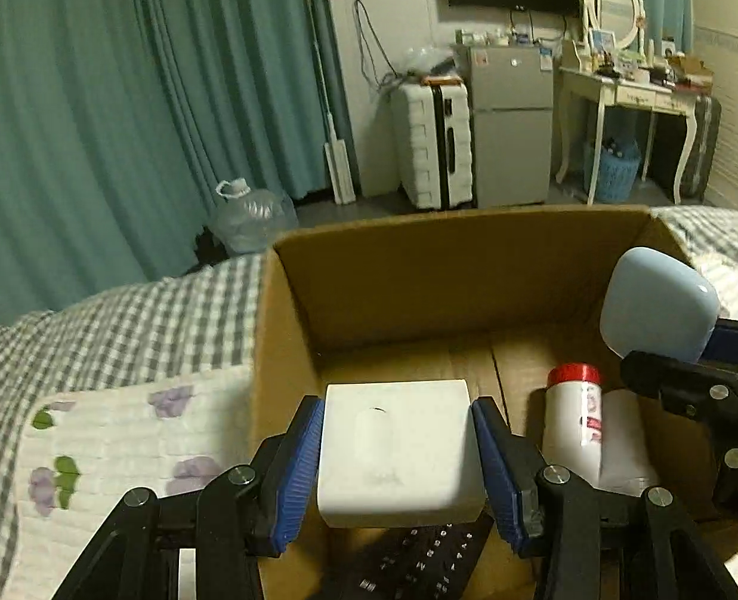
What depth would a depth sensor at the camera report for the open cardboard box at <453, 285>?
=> 0.202 meters
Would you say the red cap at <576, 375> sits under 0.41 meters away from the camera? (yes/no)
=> Yes
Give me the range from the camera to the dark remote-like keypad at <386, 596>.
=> 0.100 meters
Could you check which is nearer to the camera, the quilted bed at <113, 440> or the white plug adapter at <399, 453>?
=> The white plug adapter
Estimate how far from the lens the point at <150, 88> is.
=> 1.375 meters
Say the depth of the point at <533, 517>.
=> 0.063 meters
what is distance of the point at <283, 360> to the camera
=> 0.163 meters
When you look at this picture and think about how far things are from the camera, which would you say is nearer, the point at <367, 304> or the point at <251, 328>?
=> The point at <367, 304>
